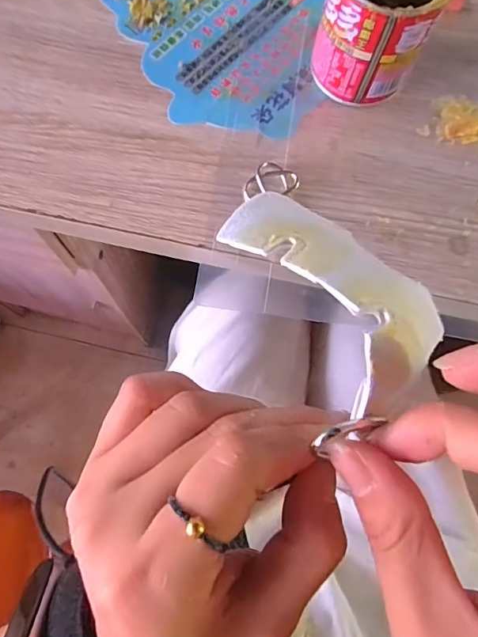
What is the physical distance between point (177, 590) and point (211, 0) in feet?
1.18

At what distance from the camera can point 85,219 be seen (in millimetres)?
278

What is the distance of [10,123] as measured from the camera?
29.2 centimetres

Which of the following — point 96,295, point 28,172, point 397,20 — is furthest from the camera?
point 96,295

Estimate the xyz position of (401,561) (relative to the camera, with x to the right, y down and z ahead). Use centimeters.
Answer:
(4.0, 6.0, 11.9)

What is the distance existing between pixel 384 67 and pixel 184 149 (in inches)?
5.03

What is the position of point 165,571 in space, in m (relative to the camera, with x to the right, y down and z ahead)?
(-0.018, 0.062, 0.114)

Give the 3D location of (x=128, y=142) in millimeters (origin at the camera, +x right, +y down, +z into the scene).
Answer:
(-72, -114, 294)

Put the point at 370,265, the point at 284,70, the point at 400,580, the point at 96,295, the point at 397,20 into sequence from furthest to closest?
the point at 96,295 > the point at 284,70 > the point at 397,20 > the point at 370,265 > the point at 400,580

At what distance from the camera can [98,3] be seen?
31.6 cm

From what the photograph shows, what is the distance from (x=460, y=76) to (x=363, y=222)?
12.7 centimetres

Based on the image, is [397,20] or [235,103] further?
[235,103]

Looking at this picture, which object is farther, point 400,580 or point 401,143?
point 401,143

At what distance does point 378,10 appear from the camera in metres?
0.25

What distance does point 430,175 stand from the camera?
0.30m

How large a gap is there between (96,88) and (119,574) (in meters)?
0.29

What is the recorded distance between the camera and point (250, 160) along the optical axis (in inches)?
11.69

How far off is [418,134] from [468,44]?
0.08 m

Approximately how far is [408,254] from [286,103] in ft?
0.41

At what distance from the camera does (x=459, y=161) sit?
30.7 cm

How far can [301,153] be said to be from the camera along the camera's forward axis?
301 millimetres

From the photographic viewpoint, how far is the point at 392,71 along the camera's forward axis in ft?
0.93

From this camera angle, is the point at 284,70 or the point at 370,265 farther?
the point at 284,70
